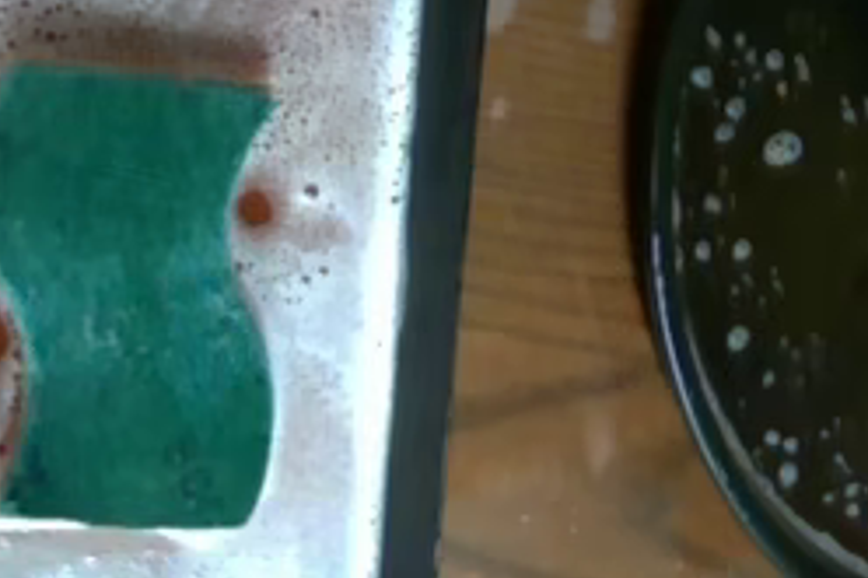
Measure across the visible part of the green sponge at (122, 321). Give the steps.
True span ~ 11.3 cm
Opposite edges: (119, 74), (125, 525)
Apparent span = sqrt((125 - 119)**2 + (525 - 74)**2) = 451 px
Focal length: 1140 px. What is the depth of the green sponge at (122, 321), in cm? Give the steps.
Depth = focal length * true span / apparent span = 1140 * 11.3 / 451 = 28.6 cm
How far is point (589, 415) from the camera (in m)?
0.348
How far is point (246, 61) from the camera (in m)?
0.296
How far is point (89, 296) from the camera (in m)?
0.275
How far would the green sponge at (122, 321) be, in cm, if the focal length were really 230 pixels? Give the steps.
Depth = focal length * true span / apparent span = 230 * 11.3 / 451 = 5.8 cm
